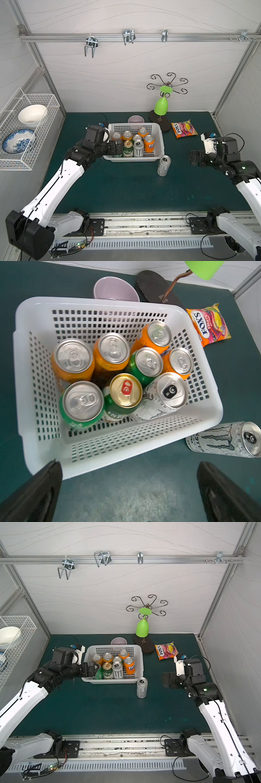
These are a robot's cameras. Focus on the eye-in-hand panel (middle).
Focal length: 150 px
L/R offset from the jaws to the silver-white can near (169, 392) (inches) = 2 to the right
forward gap from fingertips along the gripper's axis to the gold-topped green can near (125, 390) (inches) = 5
fingertip plane to the silver-white can near (169, 392) (inches) = 5
